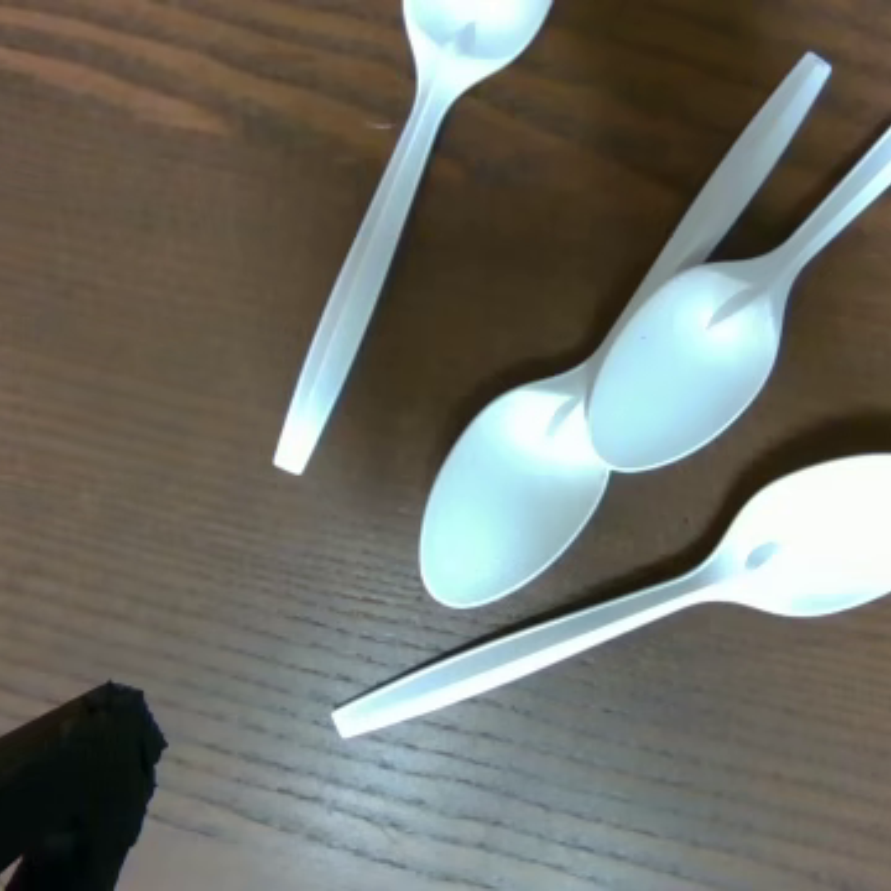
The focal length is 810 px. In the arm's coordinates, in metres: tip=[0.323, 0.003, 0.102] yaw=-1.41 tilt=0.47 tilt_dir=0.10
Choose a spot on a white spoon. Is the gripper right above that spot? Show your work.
White spoon: pixel (847, 528)
Spot straight below the gripper: (504, 593)
Gap right in the image ≈ 0.084 m
Gap up in the image ≈ 0.016 m
Image right, in the arm's axes = (cos(yaw), sin(yaw)) = (cos(-1.41), sin(-1.41)) = (0.160, -0.987)
Image up, in the arm's axes = (-sin(yaw), cos(yaw)) = (0.987, 0.160)
Move = gap right × image right + gap up × image up = 0.084 × (0.160, -0.987) + 0.016 × (0.987, 0.160) = (0.029, -0.080) m
Target = tip + move = (0.323, 0.003) + (0.029, -0.080) = (0.352, -0.077) m
Length of the move = √(0.029² + (-0.080)²) = 0.085 m
Lined up (within 0.02 m)? 0.085 ≥ 0.02, so no
